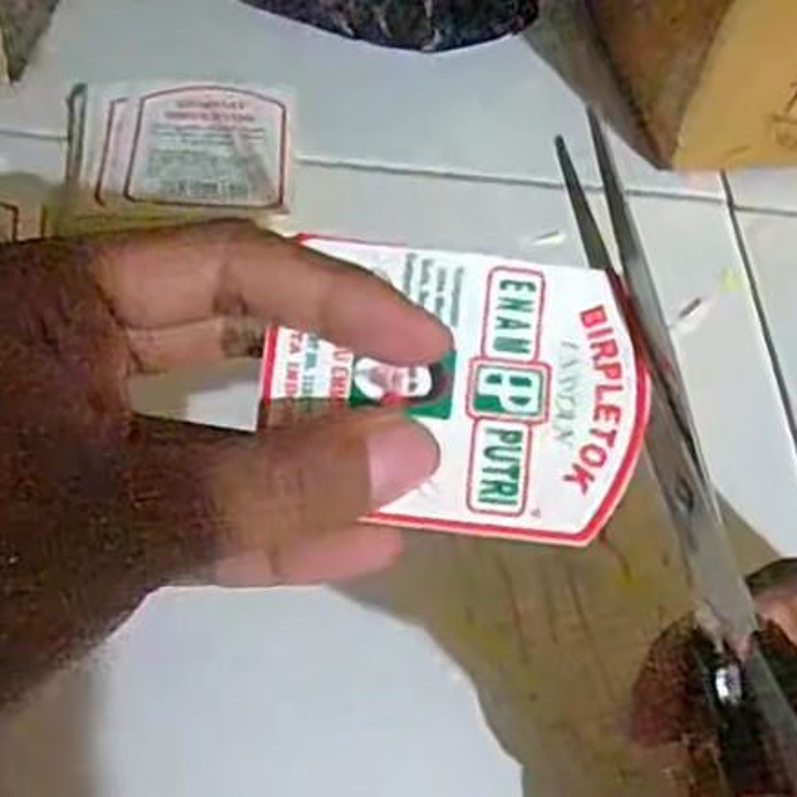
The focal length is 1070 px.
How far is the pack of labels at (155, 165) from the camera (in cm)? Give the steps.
Opposite edges: (65, 159), (292, 150)
Physical size ≈ 8.2 cm
Size in the image = √((292 − 65)² + (159 − 150)²) = 227 px
Depth = focal length × physical size ÷ size in the image = 1070 × 8.2 ÷ 227 = 38.7 cm
